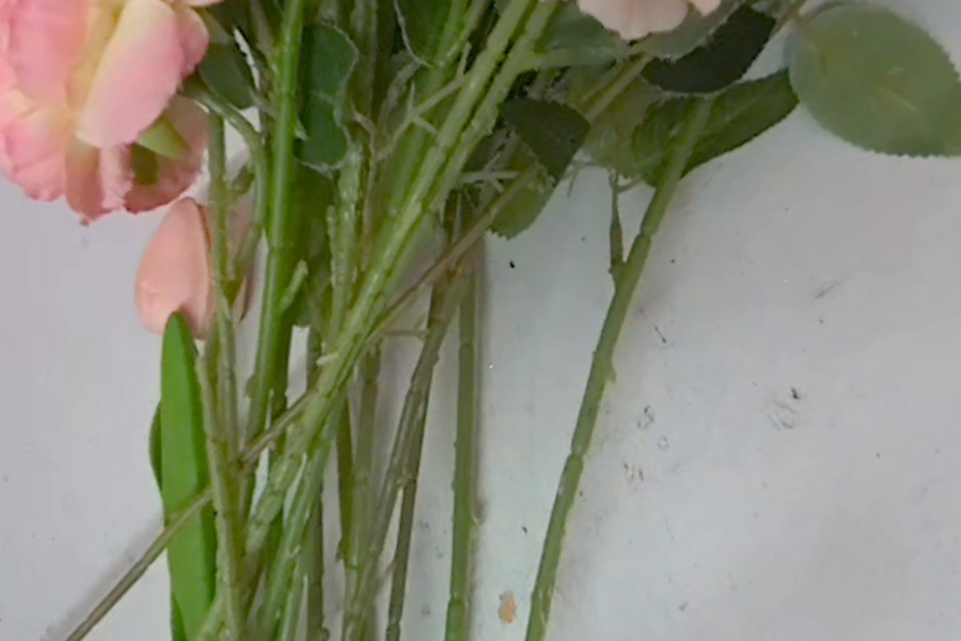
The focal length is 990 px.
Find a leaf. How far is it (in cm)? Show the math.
Location: (880, 83)
Opposite edges: (793, 79), (960, 79)
Span in pixels = 960 - 793 = 167 px
Physical span ~ 4.2 cm
Depth = focal length * physical span / span in pixels = 990 * 4.2 / 167 = 24.9 cm
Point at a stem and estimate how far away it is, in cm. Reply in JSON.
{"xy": [623, 287], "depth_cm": 26.3}
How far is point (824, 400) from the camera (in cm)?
25.3
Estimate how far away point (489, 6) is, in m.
0.24
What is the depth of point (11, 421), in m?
0.38
